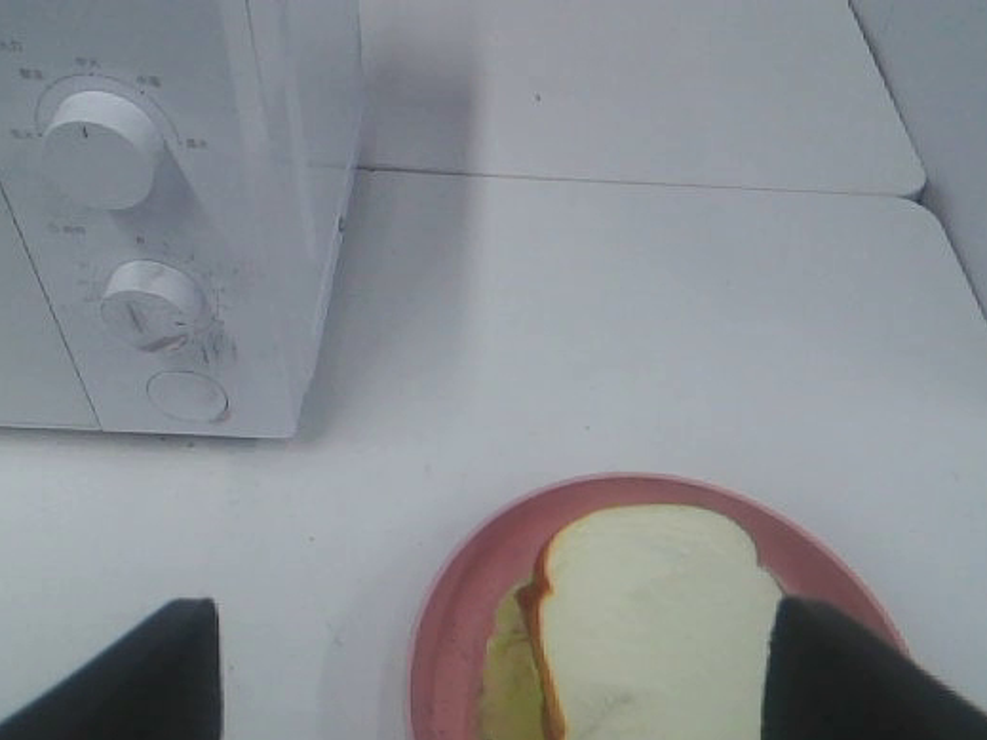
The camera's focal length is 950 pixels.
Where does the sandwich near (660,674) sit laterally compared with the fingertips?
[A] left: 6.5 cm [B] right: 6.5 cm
B
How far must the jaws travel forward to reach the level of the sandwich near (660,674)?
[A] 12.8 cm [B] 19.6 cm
B
